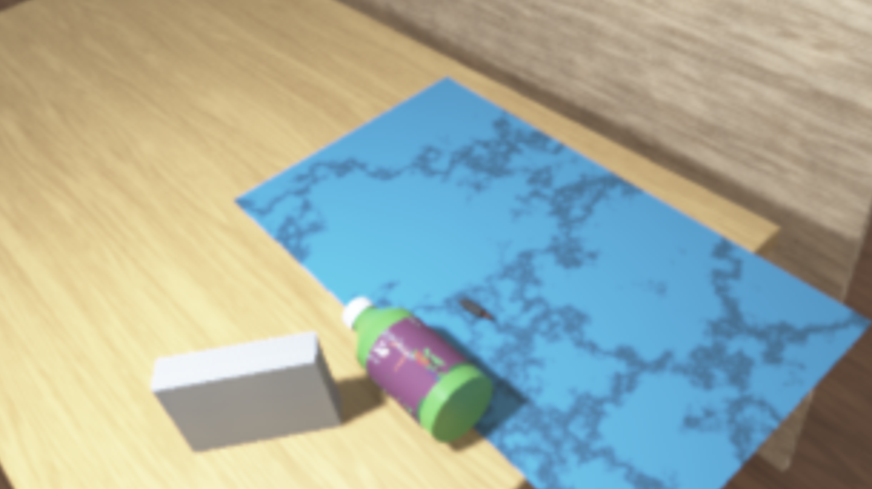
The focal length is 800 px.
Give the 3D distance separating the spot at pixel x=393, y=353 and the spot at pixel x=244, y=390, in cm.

Around 12 centimeters.

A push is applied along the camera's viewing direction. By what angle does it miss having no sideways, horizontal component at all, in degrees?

Around 45°.

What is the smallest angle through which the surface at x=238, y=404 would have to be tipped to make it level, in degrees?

Around 90°.

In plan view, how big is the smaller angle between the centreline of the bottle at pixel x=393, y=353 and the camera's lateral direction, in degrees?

Around 50°.

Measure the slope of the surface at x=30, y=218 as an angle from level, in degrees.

Around 0°.

